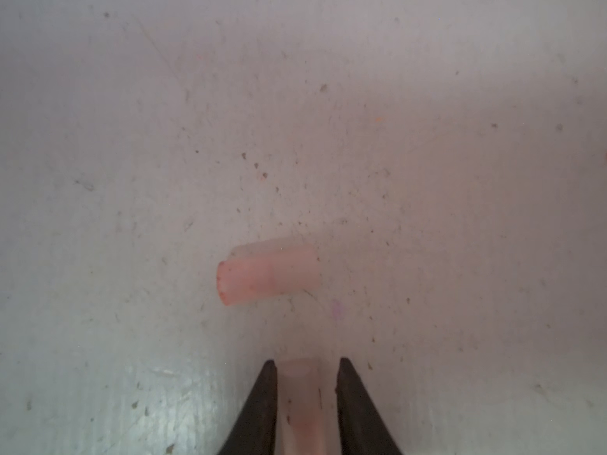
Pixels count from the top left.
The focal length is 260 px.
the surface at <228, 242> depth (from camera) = 4.1 inches
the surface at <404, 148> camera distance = 4.4 inches
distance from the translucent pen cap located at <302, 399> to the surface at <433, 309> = 2.4 inches
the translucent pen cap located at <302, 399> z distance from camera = 4.0 inches
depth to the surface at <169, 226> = 4.0 inches
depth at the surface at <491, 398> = 4.2 inches
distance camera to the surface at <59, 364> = 3.8 inches
